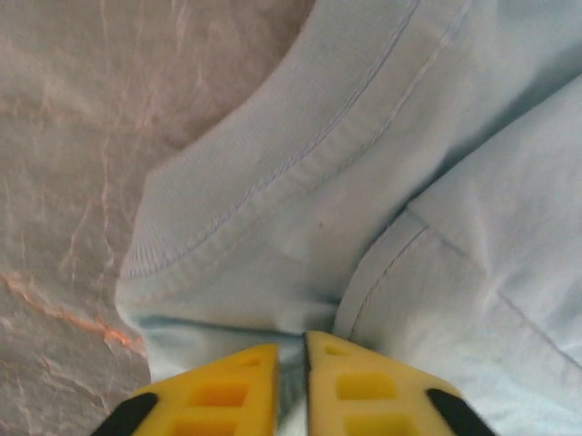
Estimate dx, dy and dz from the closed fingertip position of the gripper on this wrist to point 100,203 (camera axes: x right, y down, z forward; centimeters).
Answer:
(-5.3, -3.9, 0.5)

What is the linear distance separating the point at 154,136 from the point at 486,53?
74 millimetres

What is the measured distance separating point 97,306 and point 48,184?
0.138 ft

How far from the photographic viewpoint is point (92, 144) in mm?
91

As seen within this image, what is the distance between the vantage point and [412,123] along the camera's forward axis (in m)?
0.069

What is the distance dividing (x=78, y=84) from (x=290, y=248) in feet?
0.210

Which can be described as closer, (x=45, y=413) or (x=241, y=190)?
(x=241, y=190)

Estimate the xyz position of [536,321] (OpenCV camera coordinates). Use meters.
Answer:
(0.051, 0.021, 0.073)

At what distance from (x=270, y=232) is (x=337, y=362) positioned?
0.102ft

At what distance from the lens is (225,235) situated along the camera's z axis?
79 mm

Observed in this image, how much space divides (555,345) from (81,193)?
119 millimetres

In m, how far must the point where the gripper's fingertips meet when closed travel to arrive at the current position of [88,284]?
0.067

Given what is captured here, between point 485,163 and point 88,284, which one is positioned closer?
point 485,163

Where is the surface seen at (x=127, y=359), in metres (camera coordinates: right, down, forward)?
(-0.056, 0.049, 0.125)

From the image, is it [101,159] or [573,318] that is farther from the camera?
[101,159]

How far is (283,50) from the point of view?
77 mm

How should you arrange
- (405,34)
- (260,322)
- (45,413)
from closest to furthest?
(405,34), (260,322), (45,413)

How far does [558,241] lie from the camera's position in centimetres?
6.9

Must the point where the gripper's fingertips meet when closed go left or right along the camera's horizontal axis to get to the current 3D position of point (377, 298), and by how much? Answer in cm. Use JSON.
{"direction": "right", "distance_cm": 1.9}

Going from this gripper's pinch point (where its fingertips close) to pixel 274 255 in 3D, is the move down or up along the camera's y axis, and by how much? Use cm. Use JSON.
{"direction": "up", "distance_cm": 2.6}

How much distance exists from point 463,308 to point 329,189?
0.037m

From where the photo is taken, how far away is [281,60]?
3.03 inches

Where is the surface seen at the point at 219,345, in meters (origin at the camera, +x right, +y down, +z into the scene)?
(-0.017, 0.032, 0.090)

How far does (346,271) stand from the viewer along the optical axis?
3.24 inches

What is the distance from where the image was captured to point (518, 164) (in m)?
0.067

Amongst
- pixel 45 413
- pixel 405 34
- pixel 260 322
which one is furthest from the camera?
pixel 45 413

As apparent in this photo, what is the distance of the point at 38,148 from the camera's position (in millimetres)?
93
